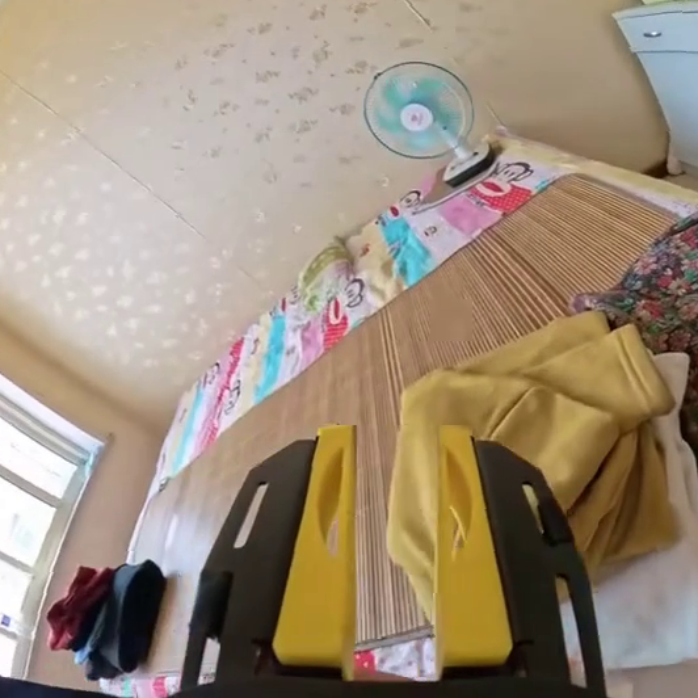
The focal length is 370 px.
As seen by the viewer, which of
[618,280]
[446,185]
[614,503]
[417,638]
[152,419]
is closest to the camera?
[614,503]

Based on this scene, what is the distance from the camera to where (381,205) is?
66.92 inches

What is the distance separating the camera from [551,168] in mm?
926

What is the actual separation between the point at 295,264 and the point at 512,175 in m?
1.110

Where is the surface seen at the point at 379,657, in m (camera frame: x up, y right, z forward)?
(-0.412, 0.033, 0.378)

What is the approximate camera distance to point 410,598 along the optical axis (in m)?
0.416

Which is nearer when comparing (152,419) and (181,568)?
(181,568)

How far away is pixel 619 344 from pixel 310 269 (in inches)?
58.38

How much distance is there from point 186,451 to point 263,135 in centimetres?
146.0

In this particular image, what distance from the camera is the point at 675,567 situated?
0.535 ft

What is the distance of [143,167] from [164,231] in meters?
0.342

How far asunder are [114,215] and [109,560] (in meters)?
1.839

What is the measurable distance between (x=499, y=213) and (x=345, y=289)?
2.001ft

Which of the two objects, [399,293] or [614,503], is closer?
[614,503]

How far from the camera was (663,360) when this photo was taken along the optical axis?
294mm

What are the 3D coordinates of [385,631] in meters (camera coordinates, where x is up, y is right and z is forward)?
(-0.384, 0.043, 0.403)

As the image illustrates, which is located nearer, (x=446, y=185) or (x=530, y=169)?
(x=530, y=169)

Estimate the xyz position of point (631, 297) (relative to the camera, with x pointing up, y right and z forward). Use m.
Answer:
(0.092, 0.377, 0.413)

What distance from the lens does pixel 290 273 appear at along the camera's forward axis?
1882 millimetres

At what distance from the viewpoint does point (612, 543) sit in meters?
0.205

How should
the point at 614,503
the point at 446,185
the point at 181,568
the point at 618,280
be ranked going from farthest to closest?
1. the point at 446,185
2. the point at 181,568
3. the point at 618,280
4. the point at 614,503

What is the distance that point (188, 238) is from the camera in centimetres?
176.8

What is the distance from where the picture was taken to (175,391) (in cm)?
225.6
